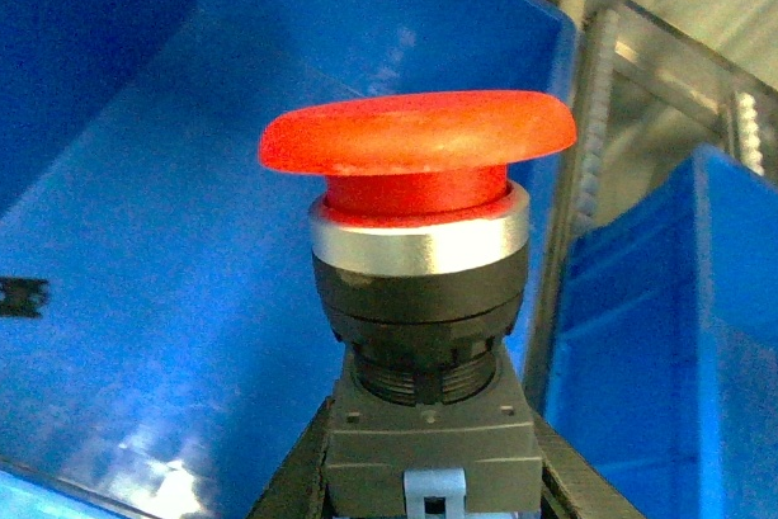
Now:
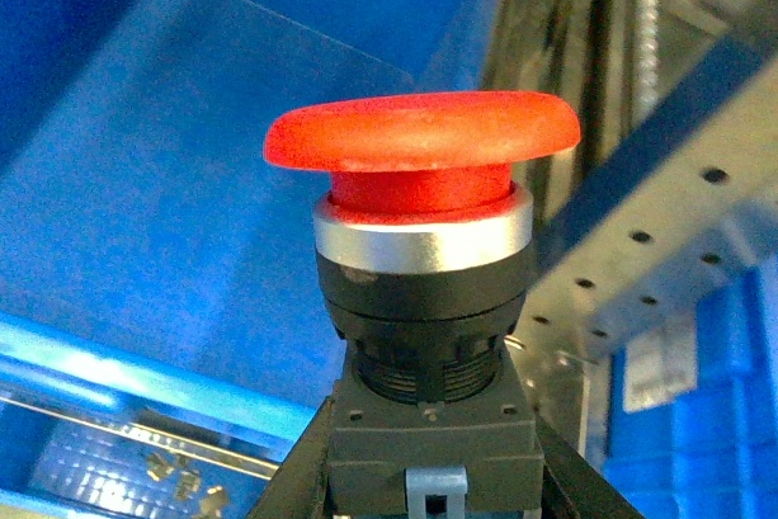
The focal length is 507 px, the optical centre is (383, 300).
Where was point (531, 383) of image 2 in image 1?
hidden
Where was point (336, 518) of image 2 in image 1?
moved
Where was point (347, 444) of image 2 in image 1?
on the gripper
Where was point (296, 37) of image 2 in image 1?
[304, 81]
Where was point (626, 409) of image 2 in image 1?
hidden
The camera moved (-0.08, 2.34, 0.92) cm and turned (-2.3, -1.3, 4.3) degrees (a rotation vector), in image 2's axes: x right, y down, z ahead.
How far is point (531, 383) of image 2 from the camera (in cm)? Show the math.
Match in image 1: hidden, so can't triangulate
Estimated depth ≈ 43.6 cm
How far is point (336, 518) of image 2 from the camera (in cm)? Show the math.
Match in image 1: it moved, so can't triangulate
Estimated depth ≈ 7.6 cm
